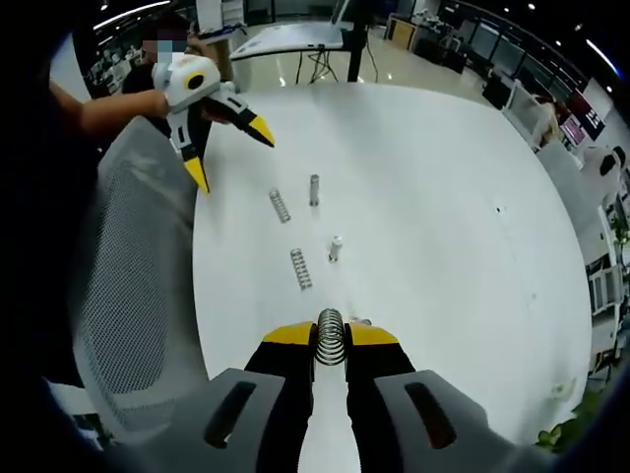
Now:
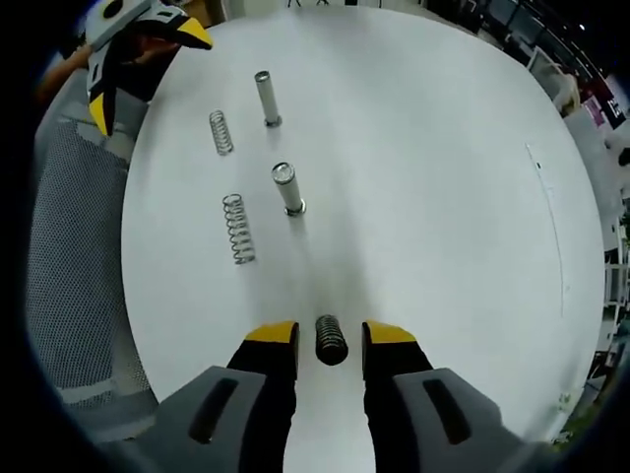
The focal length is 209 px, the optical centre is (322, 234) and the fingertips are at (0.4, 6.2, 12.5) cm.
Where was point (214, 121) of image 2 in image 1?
[272, 196]
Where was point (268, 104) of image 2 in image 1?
[313, 192]
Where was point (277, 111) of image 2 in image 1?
[317, 195]
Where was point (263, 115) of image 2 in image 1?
[308, 198]
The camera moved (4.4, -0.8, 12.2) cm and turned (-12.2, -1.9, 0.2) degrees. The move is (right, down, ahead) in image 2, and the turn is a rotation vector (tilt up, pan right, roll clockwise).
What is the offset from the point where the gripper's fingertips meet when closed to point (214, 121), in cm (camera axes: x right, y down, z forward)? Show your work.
Same point in image 1: (272, 196)
Lens distortion: too large to triangulate
Depth: about 17.5 cm
Right of the camera: about -11.4 cm
Down from the camera: about -11.8 cm
Offset = (right, down, depth) - fingertips = (-11.4, -11.8, 17.5) - (0.4, 6.2, 12.5) = (-11.8, -18.0, 5.0) cm
If I closed now, would that point be between the fingertips? no
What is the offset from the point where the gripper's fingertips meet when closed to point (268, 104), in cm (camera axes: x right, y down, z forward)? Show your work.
Same point in image 1: (313, 192)
Lens distortion: too large to triangulate
Depth: about 14.7 cm
Right of the camera: about -4.6 cm
Down from the camera: about -10.9 cm
Offset = (right, down, depth) - fingertips = (-4.6, -10.9, 14.7) - (0.4, 6.2, 12.5) = (-5.0, -17.1, 2.2) cm
If I closed now, would that point be between the fingertips? no
